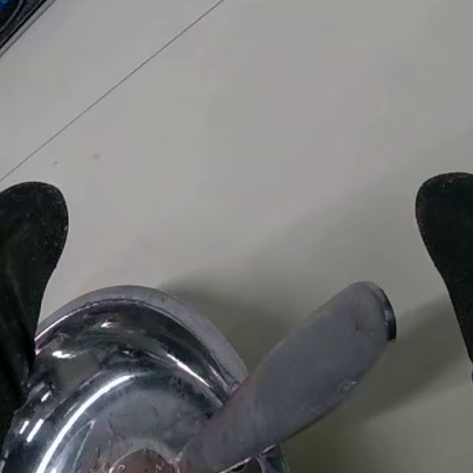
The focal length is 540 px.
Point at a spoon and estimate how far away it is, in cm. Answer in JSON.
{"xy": [311, 372], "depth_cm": 9.9}
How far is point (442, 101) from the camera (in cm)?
14.8
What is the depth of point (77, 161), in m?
0.279
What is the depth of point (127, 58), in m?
0.292
